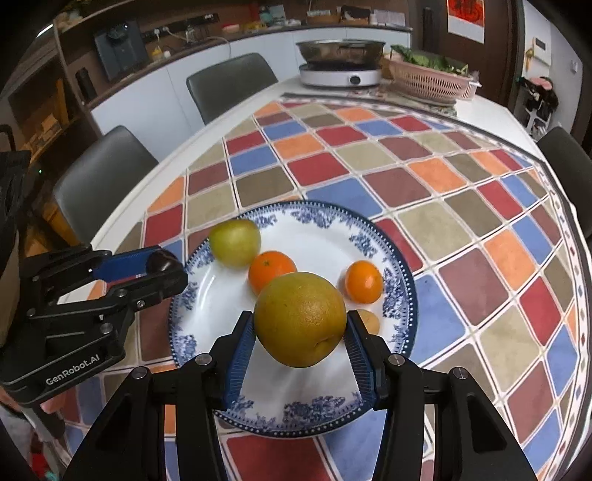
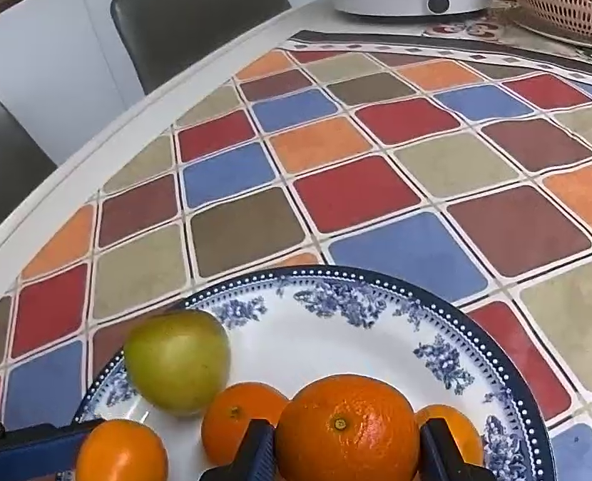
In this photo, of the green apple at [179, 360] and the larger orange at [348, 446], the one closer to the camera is the larger orange.
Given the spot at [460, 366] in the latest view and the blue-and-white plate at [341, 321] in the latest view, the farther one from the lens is the blue-and-white plate at [341, 321] in the latest view.
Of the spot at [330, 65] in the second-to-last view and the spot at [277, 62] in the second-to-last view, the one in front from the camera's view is the spot at [330, 65] in the second-to-last view.
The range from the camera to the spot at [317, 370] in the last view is 19.1 centimetres.
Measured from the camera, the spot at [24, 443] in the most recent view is 11.7 centimetres away.
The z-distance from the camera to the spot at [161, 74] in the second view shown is 70.4 centimetres.
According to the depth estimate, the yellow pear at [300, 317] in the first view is 9.5 centimetres from the camera.
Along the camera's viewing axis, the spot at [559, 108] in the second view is 33.1 centimetres out.
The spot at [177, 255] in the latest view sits 28.0 centimetres from the camera.
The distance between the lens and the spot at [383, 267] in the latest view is 23.4 centimetres.
